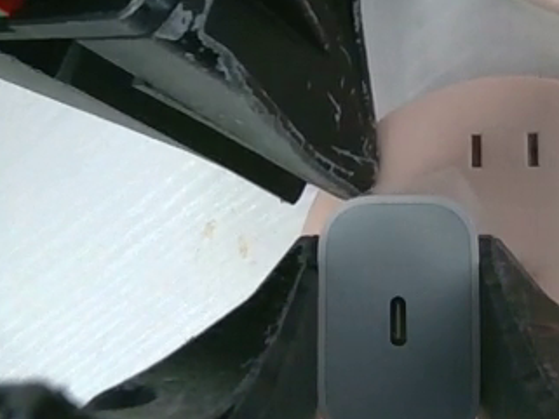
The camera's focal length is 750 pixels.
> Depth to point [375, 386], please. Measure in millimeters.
roughly 120 mm
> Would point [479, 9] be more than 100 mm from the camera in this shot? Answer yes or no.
yes
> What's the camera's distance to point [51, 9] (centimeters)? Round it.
roughly 10 cm
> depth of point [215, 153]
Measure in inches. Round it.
roughly 6 in
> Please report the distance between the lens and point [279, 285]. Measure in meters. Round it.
roughly 0.12 m
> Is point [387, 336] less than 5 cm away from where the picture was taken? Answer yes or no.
no
